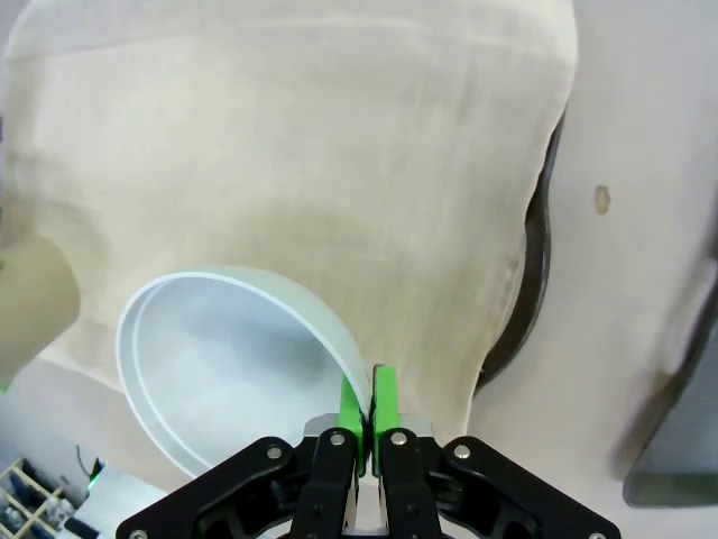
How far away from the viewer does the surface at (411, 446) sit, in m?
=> ~0.103 m.
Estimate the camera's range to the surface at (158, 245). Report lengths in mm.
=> ~248 mm.
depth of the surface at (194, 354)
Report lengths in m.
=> ~0.168 m.
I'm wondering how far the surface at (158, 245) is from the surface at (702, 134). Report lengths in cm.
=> ~35.4 cm.
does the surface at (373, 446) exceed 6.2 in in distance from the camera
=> No.
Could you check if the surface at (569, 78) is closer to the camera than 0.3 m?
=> Yes.
